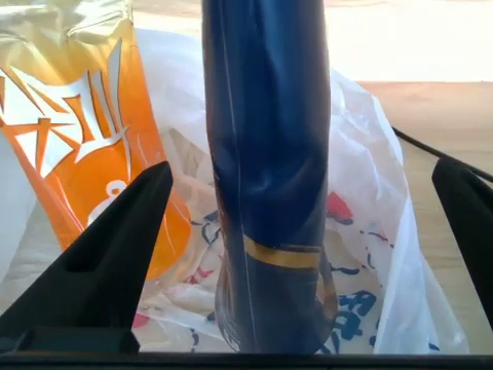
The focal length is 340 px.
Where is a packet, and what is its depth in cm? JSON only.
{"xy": [47, 65], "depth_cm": 11.2}
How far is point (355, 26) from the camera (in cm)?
37.6
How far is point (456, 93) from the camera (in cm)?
39.0
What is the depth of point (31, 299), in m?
0.067
